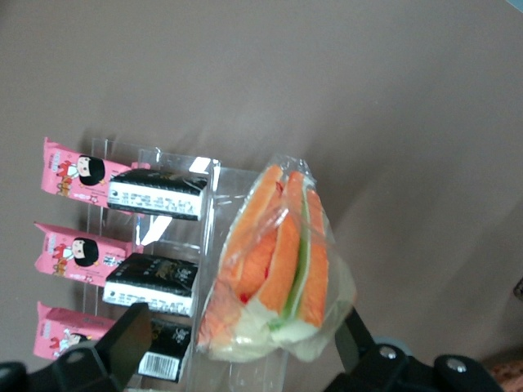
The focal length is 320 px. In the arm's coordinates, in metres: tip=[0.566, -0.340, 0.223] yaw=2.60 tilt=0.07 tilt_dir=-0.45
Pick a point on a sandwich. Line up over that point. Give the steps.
Sandwich: at (278, 261)
Going straight down, the gripper lands at: (245, 304)
Error right in the image ≈ 0.016 m
Error up in the image ≈ 0.022 m
Image right, in the arm's axes = (cos(yaw), sin(yaw)) = (cos(2.60), sin(2.60)) = (-0.857, 0.516)
Image up, in the arm's axes = (-sin(yaw), cos(yaw)) = (-0.516, -0.857)
Move = error right × image right + error up × image up = 0.016 × (-0.857, 0.516) + 0.022 × (-0.516, -0.857) = (-0.025, -0.011) m
New position = tip + move = (0.566, -0.340) + (-0.025, -0.011) = (0.541, -0.351) m
Length of the move = √((-0.025)² + (-0.011)²) = 0.027 m
Lined up before moving (within 0.02 m)? 0.027 ≥ 0.02, so no
